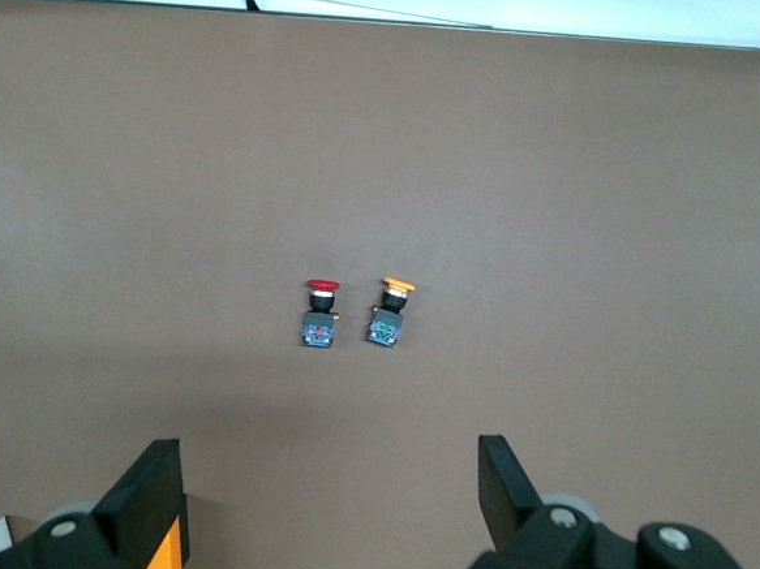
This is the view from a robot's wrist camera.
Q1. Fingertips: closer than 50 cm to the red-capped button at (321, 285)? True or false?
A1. true

